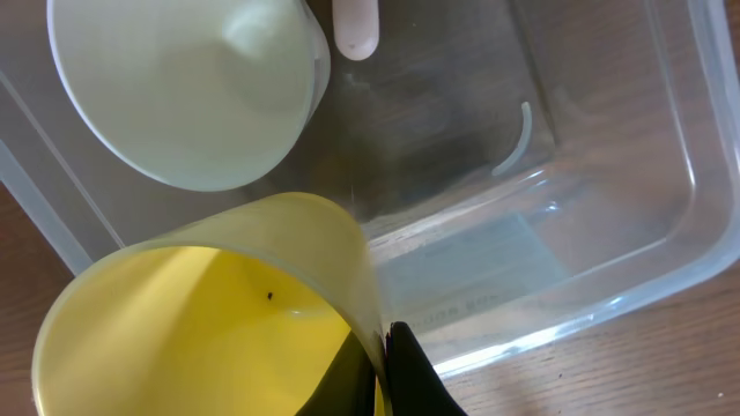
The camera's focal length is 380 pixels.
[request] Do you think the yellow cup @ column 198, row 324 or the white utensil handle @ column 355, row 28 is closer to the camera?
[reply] The yellow cup
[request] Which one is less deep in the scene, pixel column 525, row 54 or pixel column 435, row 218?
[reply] Pixel column 525, row 54
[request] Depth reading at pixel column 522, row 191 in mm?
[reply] 195 mm
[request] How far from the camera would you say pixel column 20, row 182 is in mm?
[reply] 219 mm
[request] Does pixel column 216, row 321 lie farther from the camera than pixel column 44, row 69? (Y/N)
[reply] N
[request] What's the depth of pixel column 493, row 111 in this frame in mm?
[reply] 185 mm
